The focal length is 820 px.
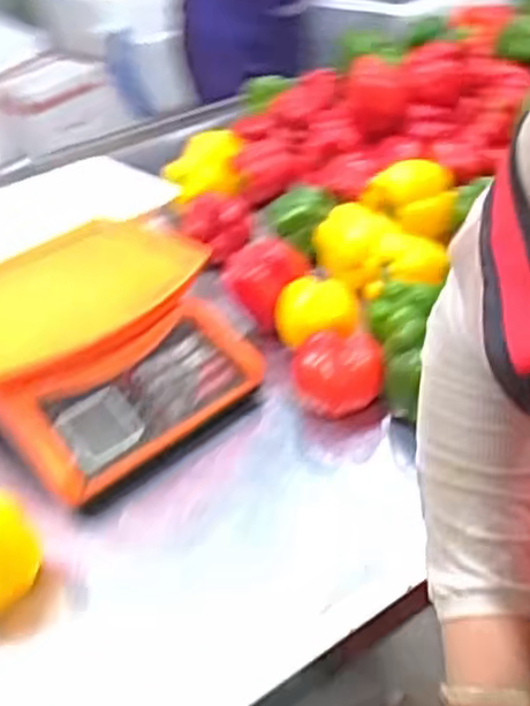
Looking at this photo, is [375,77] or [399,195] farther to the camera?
[375,77]

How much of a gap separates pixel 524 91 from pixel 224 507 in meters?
0.712

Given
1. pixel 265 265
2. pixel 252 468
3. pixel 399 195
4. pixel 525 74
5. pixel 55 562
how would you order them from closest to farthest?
pixel 55 562 → pixel 252 468 → pixel 265 265 → pixel 399 195 → pixel 525 74

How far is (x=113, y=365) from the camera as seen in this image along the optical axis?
31.72 inches

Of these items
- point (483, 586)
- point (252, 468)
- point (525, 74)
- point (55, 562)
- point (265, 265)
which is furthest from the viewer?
point (525, 74)

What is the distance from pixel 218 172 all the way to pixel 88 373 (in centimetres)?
50.5

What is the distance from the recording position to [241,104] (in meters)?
1.469

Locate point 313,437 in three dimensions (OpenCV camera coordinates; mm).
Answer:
(50, 84, 816)

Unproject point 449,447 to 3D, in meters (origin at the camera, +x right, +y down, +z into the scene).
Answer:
(0.091, 0.047, 0.396)

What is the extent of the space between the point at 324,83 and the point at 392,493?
79.9 cm

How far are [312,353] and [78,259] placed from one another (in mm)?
278

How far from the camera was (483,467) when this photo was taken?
1.261 ft

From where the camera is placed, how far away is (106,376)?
80.2 centimetres

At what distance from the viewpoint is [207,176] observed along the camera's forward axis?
3.945ft

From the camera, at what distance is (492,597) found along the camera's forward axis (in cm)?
36.9

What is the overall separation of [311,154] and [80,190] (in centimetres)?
32.5

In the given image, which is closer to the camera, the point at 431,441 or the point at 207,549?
the point at 431,441

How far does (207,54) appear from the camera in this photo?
1.925m

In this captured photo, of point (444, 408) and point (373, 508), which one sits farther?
point (373, 508)

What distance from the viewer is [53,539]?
0.728 metres

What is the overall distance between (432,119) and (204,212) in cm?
36.7

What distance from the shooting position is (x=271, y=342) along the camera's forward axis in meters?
0.931

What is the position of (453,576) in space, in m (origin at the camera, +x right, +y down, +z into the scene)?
(0.091, 0.109, 0.384)
